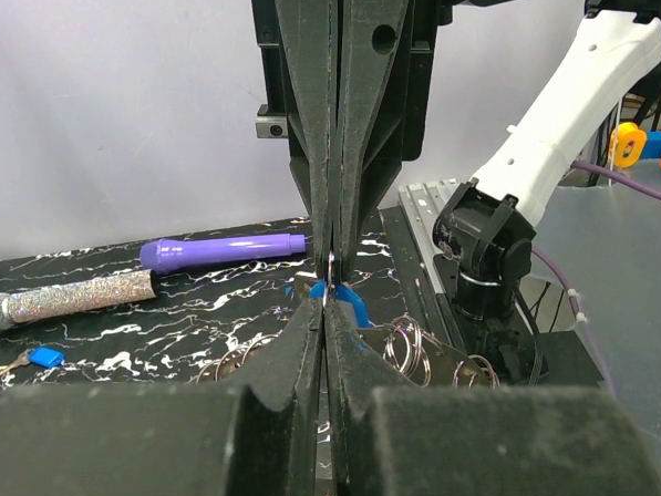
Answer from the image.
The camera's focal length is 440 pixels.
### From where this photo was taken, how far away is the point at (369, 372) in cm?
8.3cm.

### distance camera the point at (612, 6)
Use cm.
37.9cm.

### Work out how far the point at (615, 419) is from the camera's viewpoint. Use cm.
3.2cm.

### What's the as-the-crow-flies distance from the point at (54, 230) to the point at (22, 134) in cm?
17.4cm.

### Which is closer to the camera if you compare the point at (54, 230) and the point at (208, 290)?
The point at (208, 290).

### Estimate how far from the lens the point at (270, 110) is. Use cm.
20.4cm.

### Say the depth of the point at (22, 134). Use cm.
62.3cm.

